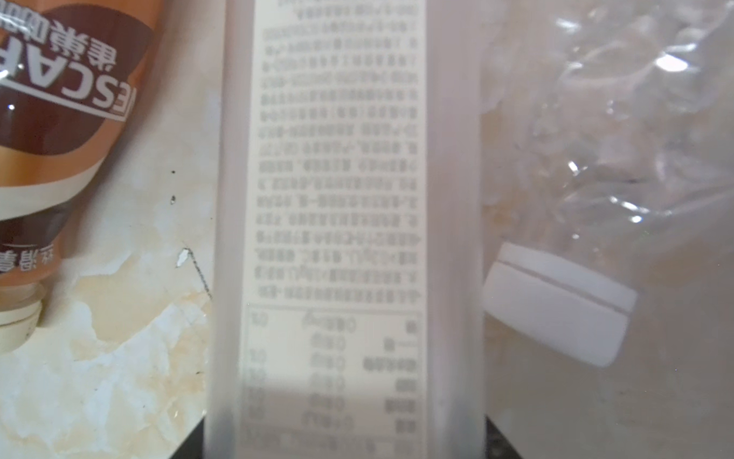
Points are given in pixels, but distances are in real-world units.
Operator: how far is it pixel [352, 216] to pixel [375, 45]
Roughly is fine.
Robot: Taking depth into account, pixel [352, 216] and pixel [375, 45] are 1 in apart.
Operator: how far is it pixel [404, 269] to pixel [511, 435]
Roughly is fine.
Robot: Taking depth into account, pixel [404, 269] and pixel [511, 435] are 3 in apart.
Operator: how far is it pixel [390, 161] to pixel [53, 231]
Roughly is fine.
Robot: Taking depth into account, pixel [390, 161] and pixel [53, 231] are 5 in apart.
